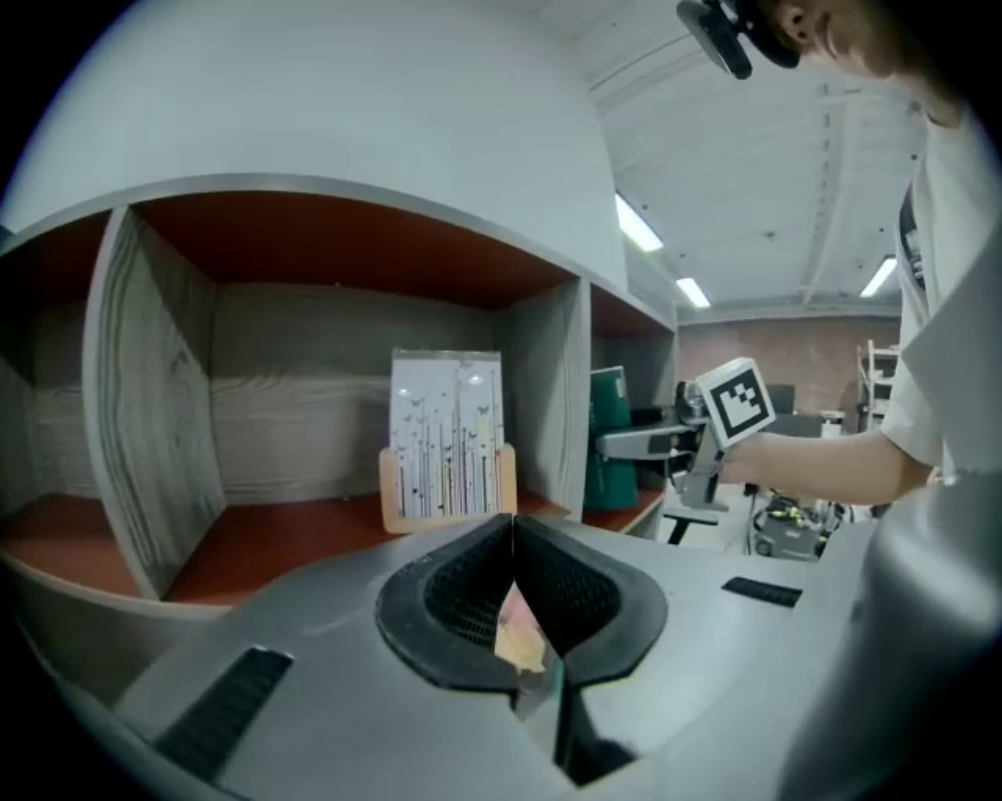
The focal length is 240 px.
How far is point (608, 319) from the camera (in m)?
0.300
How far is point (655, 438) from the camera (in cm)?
21.8
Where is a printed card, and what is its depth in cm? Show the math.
Pixel: (446, 452)
Edge pixels: (446, 352), (446, 515)
Size in the image = 515 - 352 = 163 px
Physical size: about 13.0 cm
Distance = focal length * physical size / size in the image = 240 * 13.0 / 163 = 19.1 cm
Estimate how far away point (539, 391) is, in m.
0.230
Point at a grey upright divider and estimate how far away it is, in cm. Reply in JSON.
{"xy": [548, 401], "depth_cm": 21.9}
